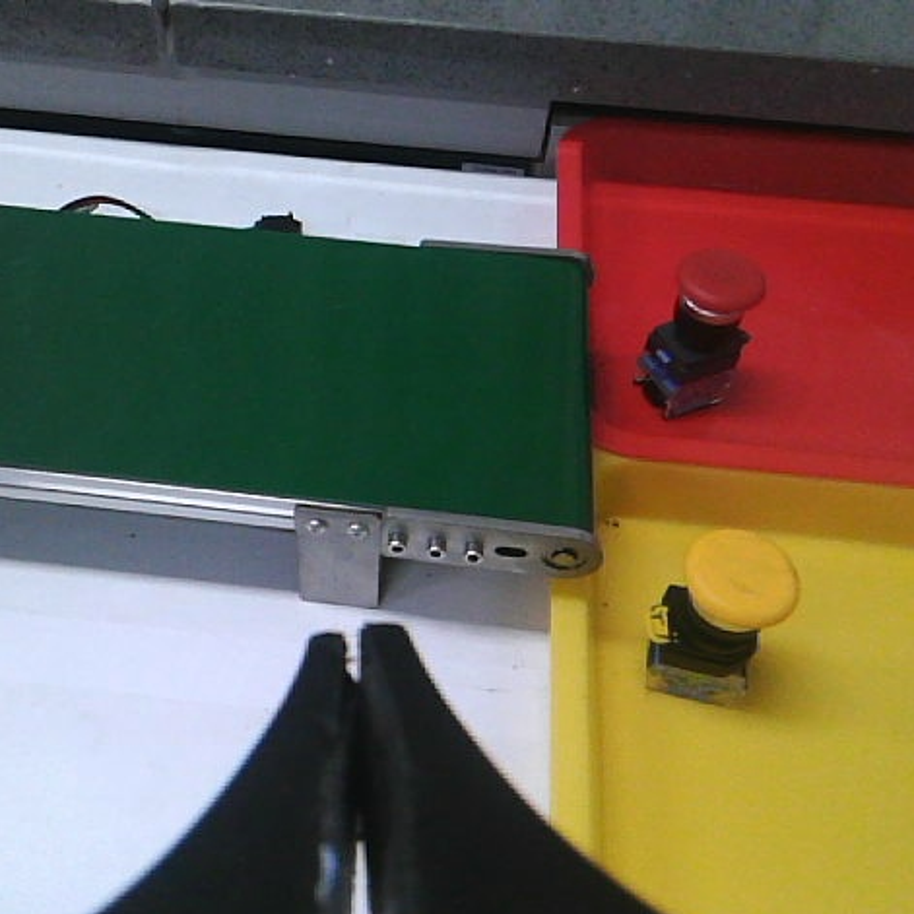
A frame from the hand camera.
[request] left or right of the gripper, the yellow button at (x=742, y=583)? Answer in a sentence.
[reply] Relative to the end effector, the yellow button at (x=742, y=583) falls on the right.
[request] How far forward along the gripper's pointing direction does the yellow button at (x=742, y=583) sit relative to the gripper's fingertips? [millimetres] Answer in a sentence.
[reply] Measured along the approach axis, the fingertips are short of the yellow button at (x=742, y=583) by 191 mm.
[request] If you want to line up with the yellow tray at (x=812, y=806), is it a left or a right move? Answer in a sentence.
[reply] Compared with the jaws, the yellow tray at (x=812, y=806) is off to the right.
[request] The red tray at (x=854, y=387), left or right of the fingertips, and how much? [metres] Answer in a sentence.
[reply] The side offset from the fingertips to the red tray at (x=854, y=387) works out to 0.243 m to the right.
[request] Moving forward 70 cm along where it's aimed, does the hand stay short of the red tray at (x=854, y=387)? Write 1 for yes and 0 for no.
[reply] 0
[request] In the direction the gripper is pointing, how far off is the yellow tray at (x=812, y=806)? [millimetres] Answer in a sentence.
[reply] The forward offset of the yellow tray at (x=812, y=806) from the gripper's fingertips along the tool axis is 186 mm.
